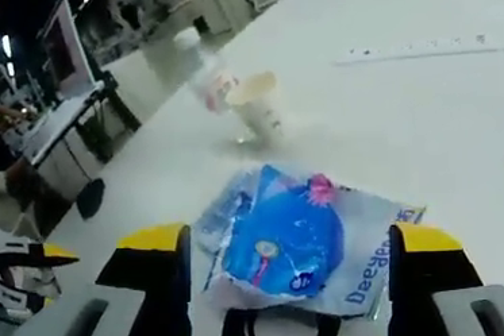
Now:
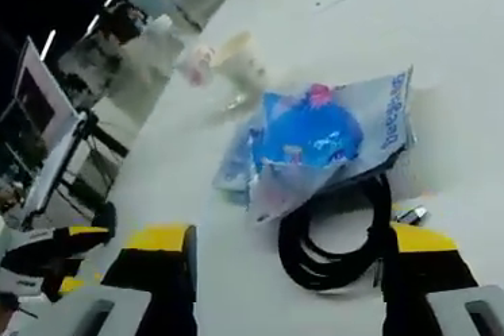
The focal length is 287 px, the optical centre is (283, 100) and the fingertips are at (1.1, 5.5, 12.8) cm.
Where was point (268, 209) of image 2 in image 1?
[221, 302]
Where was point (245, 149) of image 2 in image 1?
[231, 205]
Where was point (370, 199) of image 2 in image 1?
[320, 327]
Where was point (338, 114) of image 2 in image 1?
[330, 222]
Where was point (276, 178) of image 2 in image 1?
[232, 284]
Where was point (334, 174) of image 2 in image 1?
[290, 302]
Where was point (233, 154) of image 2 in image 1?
[217, 207]
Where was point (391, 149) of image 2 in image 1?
[350, 309]
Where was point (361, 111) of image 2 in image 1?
[354, 230]
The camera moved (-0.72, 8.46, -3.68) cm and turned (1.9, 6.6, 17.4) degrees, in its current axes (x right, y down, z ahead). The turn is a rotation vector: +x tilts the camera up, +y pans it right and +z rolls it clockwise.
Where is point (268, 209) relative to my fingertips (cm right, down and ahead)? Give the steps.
In image 1: (221, 302)
Lens distortion: too large to triangulate
Depth by eye ≈ 20.0 cm
Right of the camera ≈ -1.1 cm
Down from the camera ≈ 8.1 cm
Offset = (right, down, depth) − fingertips = (-1.1, 8.1, 20.0) − (1.1, 5.5, 12.8) = (-2.2, 2.6, 7.2) cm
If I closed now, would that point be between the fingertips? no
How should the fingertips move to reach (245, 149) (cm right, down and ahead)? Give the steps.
In image 1: (231, 205)
Lens distortion: too large to triangulate
Depth by eye ≈ 31.6 cm
Right of the camera ≈ -4.3 cm
Down from the camera ≈ 5.5 cm
Offset = (right, down, depth) − fingertips = (-4.3, 5.5, 31.6) − (1.1, 5.5, 12.8) = (-5.4, 0.0, 18.8) cm
If I closed now, would that point be between the fingertips? no
